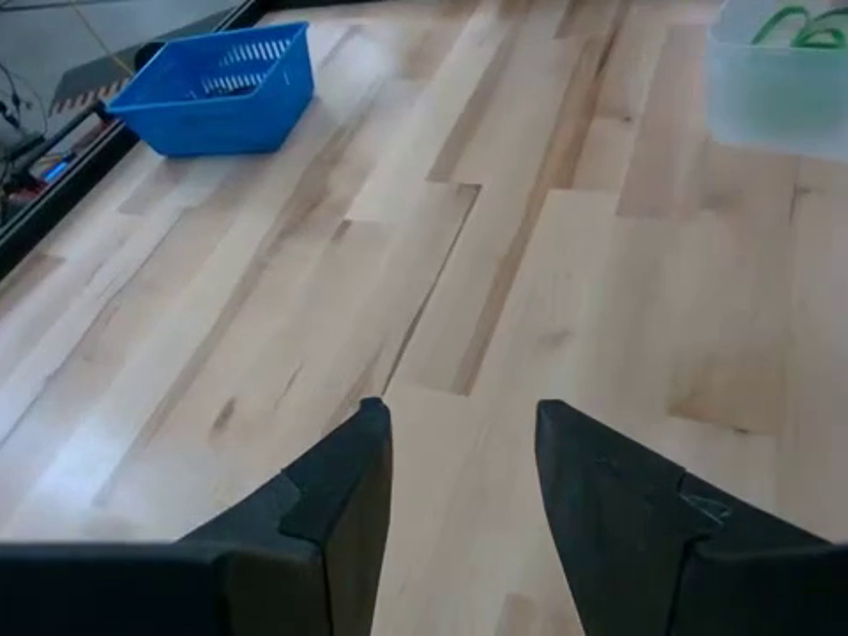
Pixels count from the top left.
forward gap from the fingertips along the gripper's pointing direction to the blue basket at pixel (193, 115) ... 0.38 m
the blue basket lateral offset from jaws ... 0.18 m left
up-down alignment to the blue basket, tool frame ... 0.06 m up
